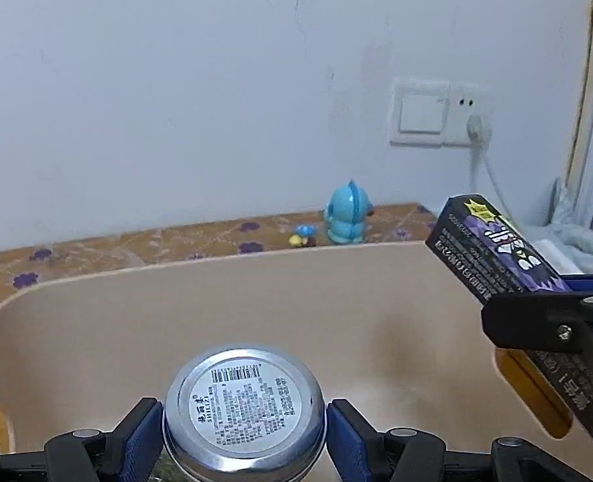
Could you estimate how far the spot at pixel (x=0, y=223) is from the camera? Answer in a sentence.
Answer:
The spot at pixel (x=0, y=223) sits about 51.1 cm away.
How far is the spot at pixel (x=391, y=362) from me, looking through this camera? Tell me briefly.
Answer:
34.4 cm or so.
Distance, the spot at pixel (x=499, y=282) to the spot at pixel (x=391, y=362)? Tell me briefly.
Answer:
About 19.4 cm, straight-line.
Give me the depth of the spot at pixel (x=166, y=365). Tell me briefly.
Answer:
29.2 cm or so.
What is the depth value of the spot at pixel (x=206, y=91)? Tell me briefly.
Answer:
Estimated at 54.1 cm.
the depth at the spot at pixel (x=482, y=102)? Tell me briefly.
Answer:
Roughly 67.4 cm.
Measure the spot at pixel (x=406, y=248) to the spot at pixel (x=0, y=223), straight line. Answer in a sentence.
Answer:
It's about 46.3 cm.
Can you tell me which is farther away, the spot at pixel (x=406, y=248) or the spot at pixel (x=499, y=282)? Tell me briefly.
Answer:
The spot at pixel (x=406, y=248).
